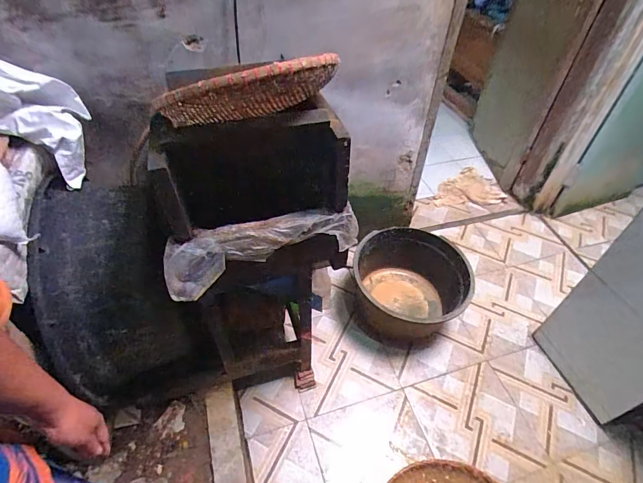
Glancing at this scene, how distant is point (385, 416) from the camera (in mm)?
1408

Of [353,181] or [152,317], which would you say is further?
[353,181]

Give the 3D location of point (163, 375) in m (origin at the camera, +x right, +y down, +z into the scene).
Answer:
(-0.513, 0.435, 1.193)

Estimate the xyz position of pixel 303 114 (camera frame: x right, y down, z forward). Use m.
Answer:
(-0.032, -0.231, 0.668)

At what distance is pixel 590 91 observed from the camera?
1.666 metres

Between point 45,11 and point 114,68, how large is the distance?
0.178m

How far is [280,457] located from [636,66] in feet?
6.794

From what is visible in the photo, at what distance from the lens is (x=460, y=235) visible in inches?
80.00

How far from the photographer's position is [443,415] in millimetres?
1409

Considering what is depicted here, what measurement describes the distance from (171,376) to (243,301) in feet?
1.187

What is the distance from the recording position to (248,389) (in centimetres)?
141.1

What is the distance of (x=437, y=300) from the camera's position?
5.729 ft

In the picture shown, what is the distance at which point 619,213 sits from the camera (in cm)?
216.6

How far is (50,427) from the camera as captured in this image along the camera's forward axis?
51.3 centimetres

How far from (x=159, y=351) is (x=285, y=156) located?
63.1cm

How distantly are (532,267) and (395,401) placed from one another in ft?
3.462

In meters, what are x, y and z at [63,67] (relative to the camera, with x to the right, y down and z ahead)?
(-0.674, -0.454, 0.957)

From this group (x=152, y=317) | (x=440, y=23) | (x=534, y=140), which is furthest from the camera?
(x=534, y=140)

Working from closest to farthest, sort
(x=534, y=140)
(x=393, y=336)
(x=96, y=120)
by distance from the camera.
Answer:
(x=96, y=120) < (x=393, y=336) < (x=534, y=140)

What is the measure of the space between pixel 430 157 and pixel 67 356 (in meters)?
2.256

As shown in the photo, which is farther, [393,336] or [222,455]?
[393,336]

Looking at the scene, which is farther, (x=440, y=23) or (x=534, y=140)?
(x=534, y=140)

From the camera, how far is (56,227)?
888 millimetres
